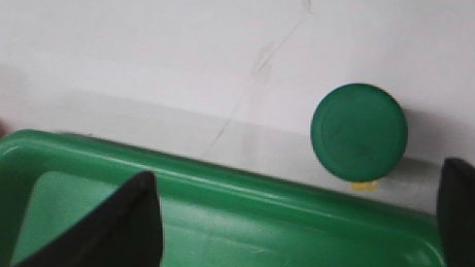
With respect to the gripper tips, the lateral displacement of the green button is 2 centimetres to the right.
The depth at the green button is 20 centimetres.
